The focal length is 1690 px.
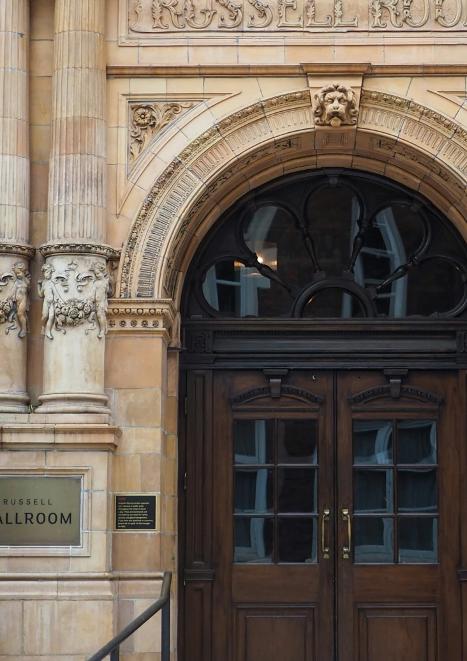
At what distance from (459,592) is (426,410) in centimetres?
145

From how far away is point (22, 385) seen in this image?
41.6 feet

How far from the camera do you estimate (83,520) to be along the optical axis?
12482 mm

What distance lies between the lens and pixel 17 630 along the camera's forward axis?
12.3 meters

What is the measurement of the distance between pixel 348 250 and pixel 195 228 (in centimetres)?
132

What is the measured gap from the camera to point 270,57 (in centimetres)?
1297

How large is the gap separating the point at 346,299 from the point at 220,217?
122 cm

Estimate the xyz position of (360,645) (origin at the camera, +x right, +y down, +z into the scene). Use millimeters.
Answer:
(1007, 2473, 13525)

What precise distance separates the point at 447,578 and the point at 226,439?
2.07m

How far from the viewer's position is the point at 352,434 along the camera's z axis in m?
13.7

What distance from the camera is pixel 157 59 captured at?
13.0 metres

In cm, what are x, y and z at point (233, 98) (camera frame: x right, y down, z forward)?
(-1, -179, 1300)

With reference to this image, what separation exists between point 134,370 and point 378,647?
2977 millimetres

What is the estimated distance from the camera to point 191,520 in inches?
536

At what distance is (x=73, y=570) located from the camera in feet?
40.8

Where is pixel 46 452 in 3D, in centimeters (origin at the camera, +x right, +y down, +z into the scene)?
(-135, 88, 1251)

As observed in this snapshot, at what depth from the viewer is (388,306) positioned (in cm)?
1377

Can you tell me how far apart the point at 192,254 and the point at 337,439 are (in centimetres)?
188
